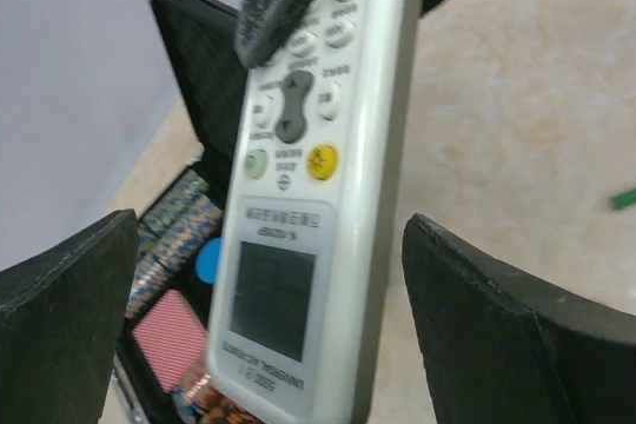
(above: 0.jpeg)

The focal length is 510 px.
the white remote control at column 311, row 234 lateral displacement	Right 0.010 metres.
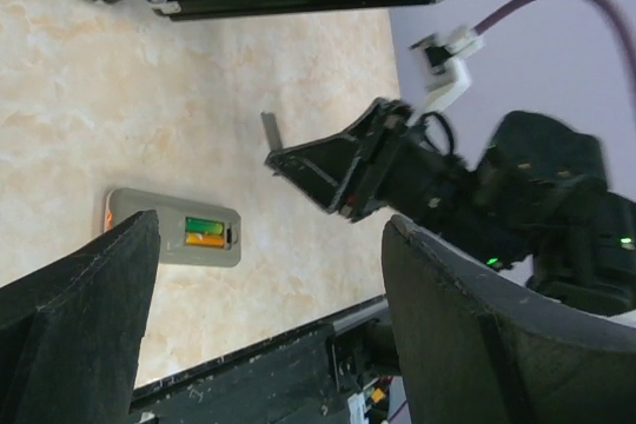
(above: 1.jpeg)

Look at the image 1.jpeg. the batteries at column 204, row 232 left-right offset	Left 0.048 metres.
